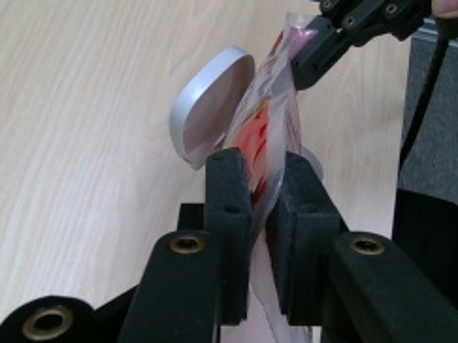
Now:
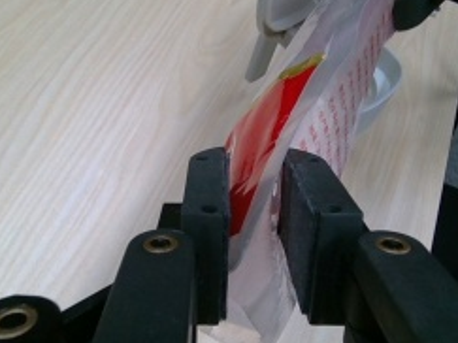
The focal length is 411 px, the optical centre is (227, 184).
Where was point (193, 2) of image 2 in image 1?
[132, 79]
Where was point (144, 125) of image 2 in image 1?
[108, 227]
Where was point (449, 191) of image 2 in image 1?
[412, 203]
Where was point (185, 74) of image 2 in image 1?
[137, 163]
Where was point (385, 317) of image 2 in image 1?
on the gripper
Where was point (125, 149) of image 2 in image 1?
[96, 256]
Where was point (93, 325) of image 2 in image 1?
on the gripper
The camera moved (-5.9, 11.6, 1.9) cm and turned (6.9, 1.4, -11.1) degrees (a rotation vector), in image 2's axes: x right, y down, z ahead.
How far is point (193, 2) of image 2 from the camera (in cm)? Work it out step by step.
In image 1: (132, 79)
Lens distortion: small
Corrected for the turn = (132, 79) rotated by (-6.9, -1.4, 11.1) degrees = (141, 113)
Parallax in y = 113 - 2 = 111 px
Pixels from centre = 113 - 184 = -71 px
Depth = (focal length * move down - pixels from centre * move ahead) / parallax = (411 * 11.6 - (-71) * 1.9) / 111 = (4767.6 - (-134.9)) / 111 = 4902.5 / 111 = 44.2 cm
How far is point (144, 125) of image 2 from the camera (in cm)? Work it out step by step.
In image 1: (108, 227)
Lens distortion: small
Corrected for the turn = (108, 227) rotated by (-6.9, -1.4, 11.1) degrees = (84, 253)
Parallax in y = 253 - 125 = 128 px
Pixels from centre = 253 - 184 = 69 px
Depth = (focal length * move down - pixels from centre * move ahead) / parallax = (411 * 11.6 - 69 * 1.9) / 128 = (4767.6 - 131.1) / 128 = 4636.5 / 128 = 36.2 cm
